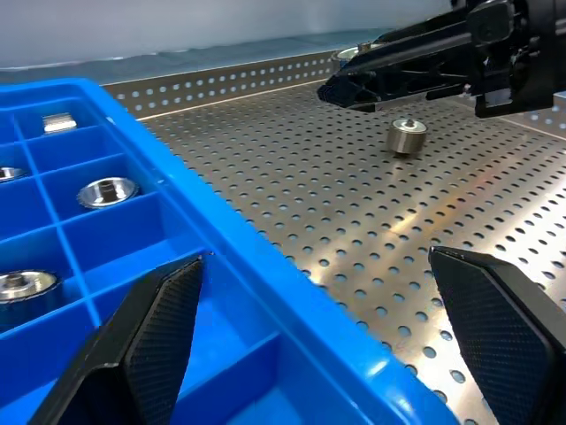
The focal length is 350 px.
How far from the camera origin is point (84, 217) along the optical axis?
0.570 ft

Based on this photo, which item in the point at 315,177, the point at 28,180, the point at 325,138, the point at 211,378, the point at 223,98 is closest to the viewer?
the point at 211,378

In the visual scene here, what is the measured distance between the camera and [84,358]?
6.1 cm

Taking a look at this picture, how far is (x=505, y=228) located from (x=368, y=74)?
0.17 metres

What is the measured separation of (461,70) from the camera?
153mm

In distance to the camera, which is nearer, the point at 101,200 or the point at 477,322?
the point at 477,322

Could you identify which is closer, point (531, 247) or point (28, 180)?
point (28, 180)

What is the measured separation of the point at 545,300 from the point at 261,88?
440 mm

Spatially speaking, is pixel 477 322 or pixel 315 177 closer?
pixel 477 322

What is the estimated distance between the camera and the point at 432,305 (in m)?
0.19

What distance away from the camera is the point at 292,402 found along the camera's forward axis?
136 mm

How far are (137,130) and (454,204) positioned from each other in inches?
9.61

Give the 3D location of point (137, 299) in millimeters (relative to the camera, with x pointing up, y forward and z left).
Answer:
(-18, 74, 32)

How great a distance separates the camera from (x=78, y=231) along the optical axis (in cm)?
17.5

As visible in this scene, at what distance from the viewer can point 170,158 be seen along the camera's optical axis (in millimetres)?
186

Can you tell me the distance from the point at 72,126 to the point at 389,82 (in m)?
0.24

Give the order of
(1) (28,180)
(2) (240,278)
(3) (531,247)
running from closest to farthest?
(2) (240,278), (1) (28,180), (3) (531,247)

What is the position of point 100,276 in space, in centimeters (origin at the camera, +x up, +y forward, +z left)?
(-3.3, 18.7, 10.1)

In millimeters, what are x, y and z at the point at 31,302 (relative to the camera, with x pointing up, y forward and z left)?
(-37, 145, 108)

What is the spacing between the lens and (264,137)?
358 millimetres

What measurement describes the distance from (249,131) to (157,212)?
19.0 cm

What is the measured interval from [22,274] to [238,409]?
0.379ft

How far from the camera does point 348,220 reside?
0.833 ft
